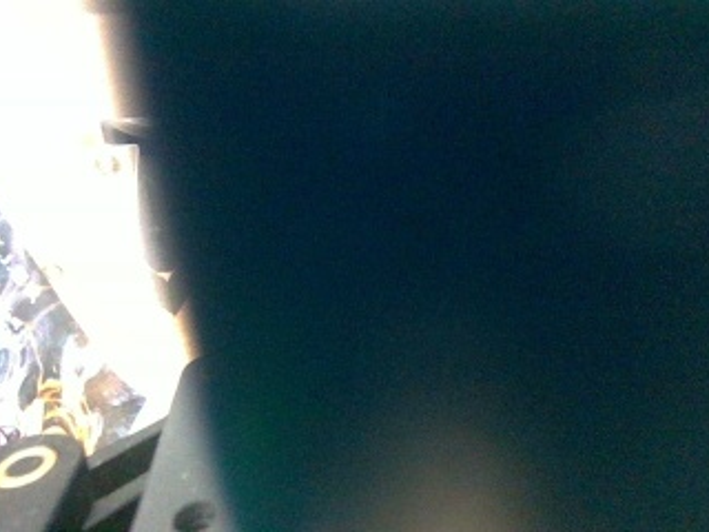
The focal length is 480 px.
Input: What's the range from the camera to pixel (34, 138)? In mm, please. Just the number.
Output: 180
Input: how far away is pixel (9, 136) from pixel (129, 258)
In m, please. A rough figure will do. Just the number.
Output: 0.07
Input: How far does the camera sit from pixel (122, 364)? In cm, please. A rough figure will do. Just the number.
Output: 26
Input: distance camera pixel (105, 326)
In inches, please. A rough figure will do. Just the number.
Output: 9
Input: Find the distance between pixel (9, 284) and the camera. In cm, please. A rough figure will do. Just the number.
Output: 19
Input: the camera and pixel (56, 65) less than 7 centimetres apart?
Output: no
